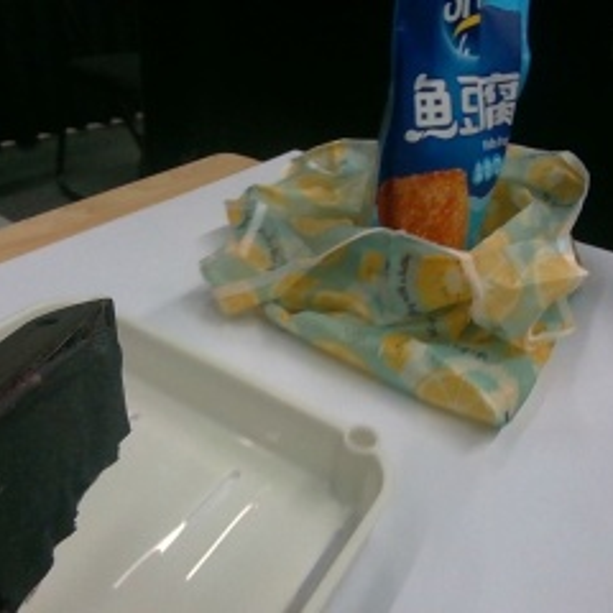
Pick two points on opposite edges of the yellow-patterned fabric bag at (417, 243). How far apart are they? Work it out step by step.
Physical span ≈ 25.5 cm
Edges: (276, 182), (569, 309)
Apparent span = √((569 − 276)² + (309 − 182)²) = 319 px
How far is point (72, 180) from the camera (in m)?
1.994
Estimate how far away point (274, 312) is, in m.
0.353
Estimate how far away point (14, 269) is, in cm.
38.9
